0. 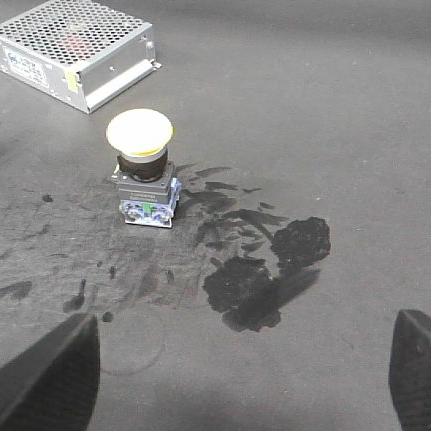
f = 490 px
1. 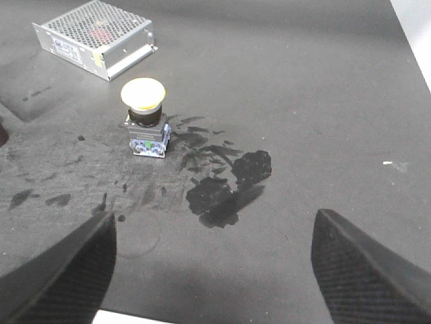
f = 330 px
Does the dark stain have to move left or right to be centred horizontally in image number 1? right
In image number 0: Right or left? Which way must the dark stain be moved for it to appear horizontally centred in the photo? right
